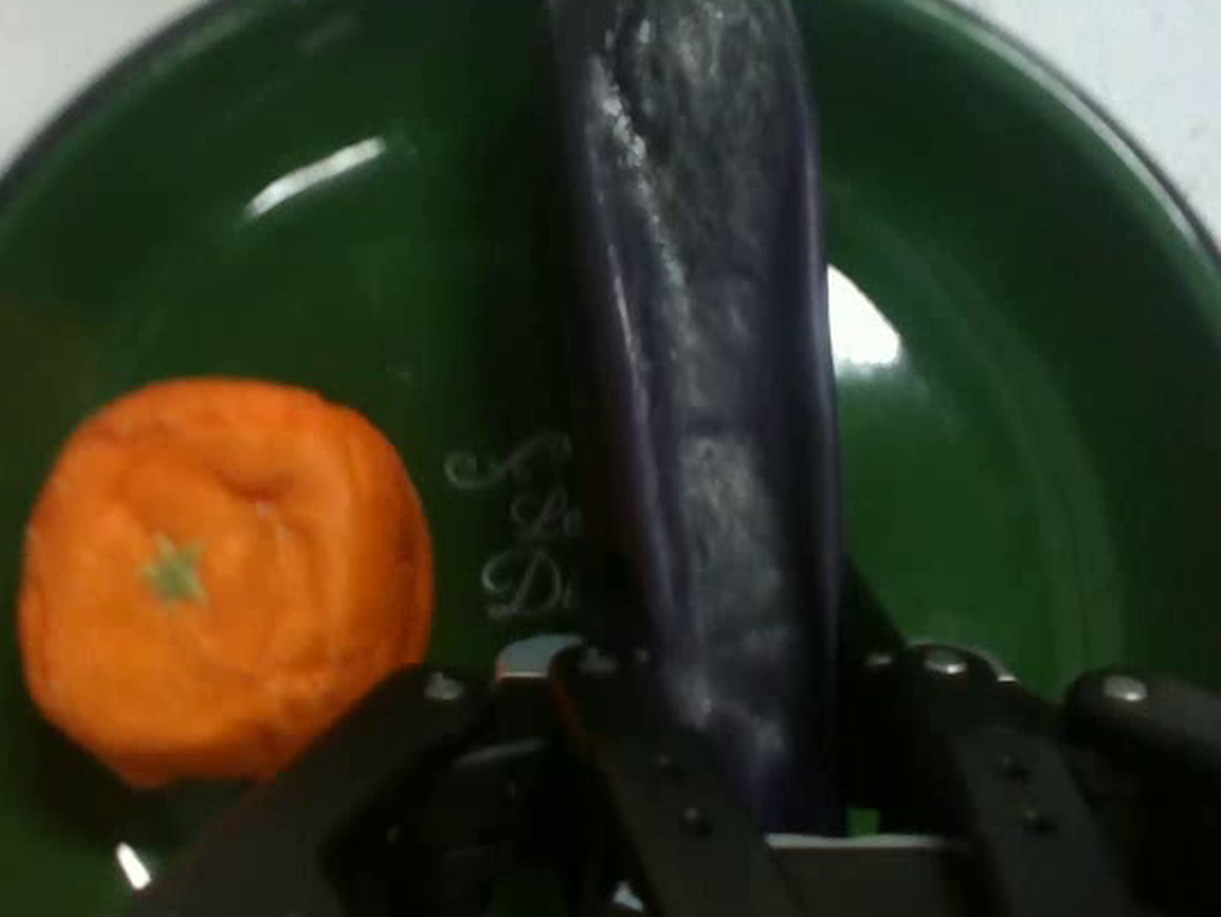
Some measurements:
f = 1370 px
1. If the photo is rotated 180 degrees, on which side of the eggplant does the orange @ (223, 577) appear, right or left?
Right.
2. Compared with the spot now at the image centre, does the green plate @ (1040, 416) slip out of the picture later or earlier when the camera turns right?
Later.
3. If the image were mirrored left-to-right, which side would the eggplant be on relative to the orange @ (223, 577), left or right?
Left.
